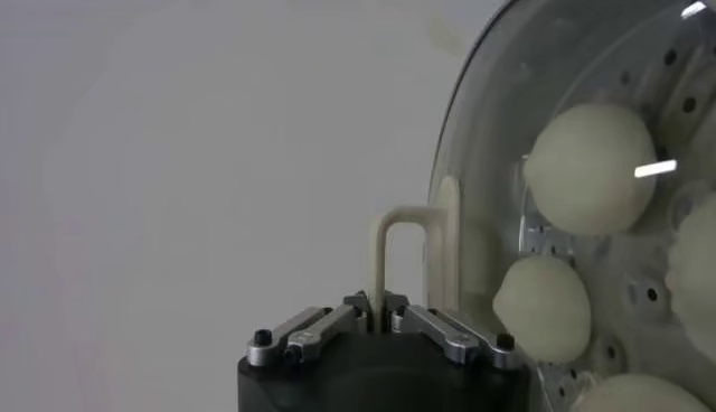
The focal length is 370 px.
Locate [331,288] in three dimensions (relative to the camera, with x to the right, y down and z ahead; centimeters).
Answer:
(-3.7, 10.6, 48.6)

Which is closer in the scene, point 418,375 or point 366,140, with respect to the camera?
point 418,375

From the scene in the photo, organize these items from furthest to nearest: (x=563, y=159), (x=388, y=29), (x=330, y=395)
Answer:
(x=388, y=29) → (x=563, y=159) → (x=330, y=395)

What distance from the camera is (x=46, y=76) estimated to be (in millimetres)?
504

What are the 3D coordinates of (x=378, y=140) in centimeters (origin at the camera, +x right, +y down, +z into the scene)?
(2.6, -9.1, 50.3)

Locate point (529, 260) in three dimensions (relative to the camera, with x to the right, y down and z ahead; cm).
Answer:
(13.4, 4.1, 28.9)

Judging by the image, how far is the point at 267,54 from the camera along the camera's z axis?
502mm

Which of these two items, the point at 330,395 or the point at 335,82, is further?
the point at 335,82

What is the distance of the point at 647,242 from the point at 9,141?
0.713 m

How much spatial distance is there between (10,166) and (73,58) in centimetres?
16.8

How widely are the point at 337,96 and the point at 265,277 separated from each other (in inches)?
10.28

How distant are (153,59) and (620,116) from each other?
548 millimetres

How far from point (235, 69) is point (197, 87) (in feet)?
0.189

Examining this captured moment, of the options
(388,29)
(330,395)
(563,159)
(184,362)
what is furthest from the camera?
(388,29)

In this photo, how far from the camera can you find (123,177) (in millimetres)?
495

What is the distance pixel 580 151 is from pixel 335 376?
169mm

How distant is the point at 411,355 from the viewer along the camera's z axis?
0.154 m

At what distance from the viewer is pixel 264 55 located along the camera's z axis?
0.502 m

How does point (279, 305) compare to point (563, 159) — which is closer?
point (563, 159)

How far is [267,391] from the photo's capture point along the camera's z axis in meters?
0.127

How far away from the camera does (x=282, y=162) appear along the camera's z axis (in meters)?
0.497

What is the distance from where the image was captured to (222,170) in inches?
19.42

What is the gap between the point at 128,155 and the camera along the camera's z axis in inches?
19.60
